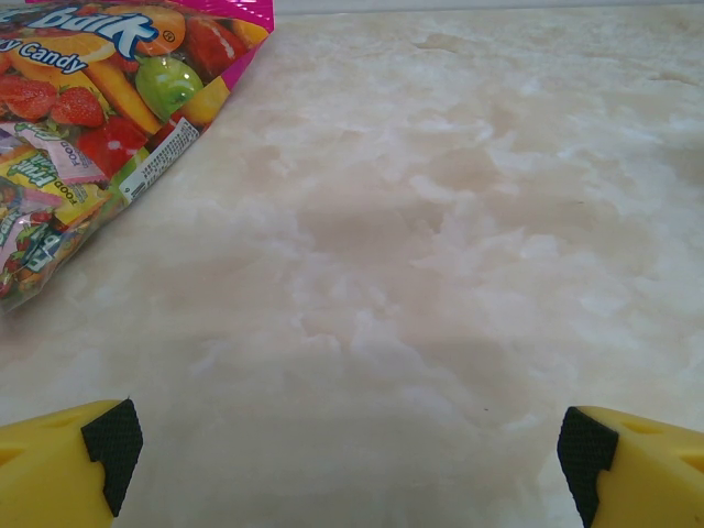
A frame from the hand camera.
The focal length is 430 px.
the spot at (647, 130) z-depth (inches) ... 10.0
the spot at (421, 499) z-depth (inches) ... 5.4
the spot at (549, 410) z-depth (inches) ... 6.1
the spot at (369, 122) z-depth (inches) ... 10.3
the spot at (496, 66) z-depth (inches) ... 11.8
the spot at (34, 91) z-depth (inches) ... 7.3
